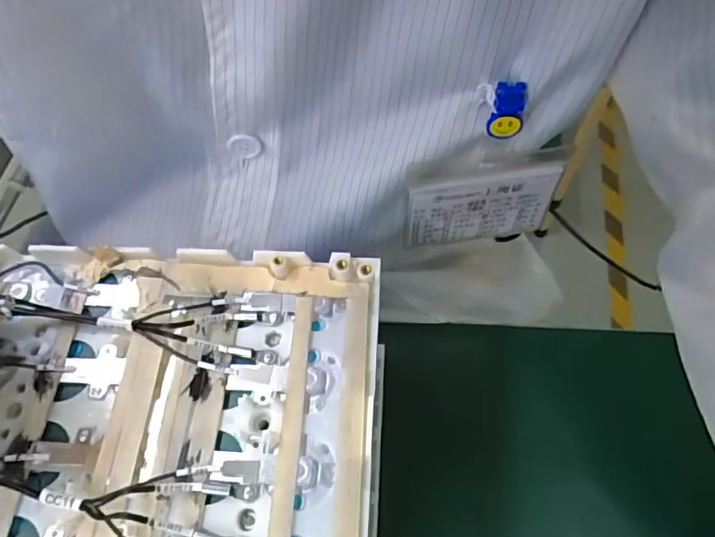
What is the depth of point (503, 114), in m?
0.268
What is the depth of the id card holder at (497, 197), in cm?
33.6
